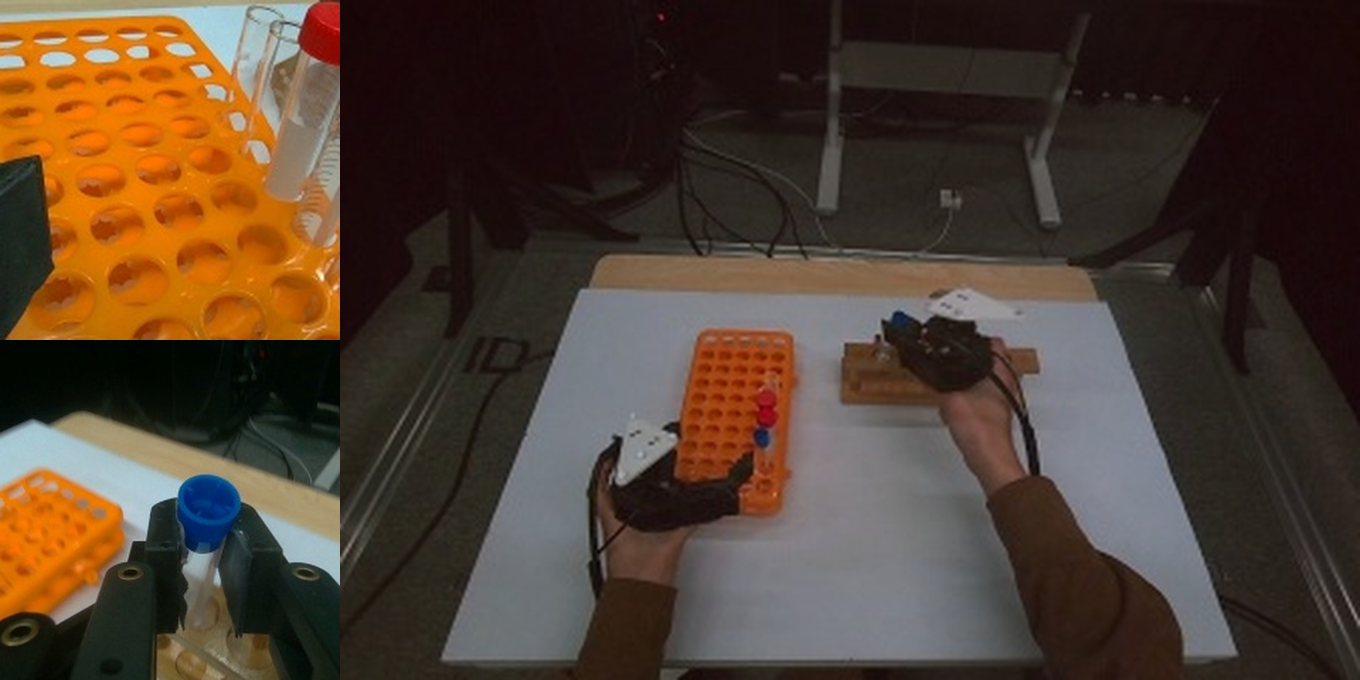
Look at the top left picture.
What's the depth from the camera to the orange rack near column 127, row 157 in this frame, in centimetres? Approximately 17.7 cm.
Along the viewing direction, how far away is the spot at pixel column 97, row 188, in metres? Approximately 0.174 m.
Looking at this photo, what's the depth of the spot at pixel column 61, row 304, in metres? Approximately 0.134 m.
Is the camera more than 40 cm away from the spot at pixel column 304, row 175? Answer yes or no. No.
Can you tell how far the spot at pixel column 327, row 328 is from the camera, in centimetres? Approximately 12.9 cm.
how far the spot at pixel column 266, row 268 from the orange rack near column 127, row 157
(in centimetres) Approximately 7.0 cm.
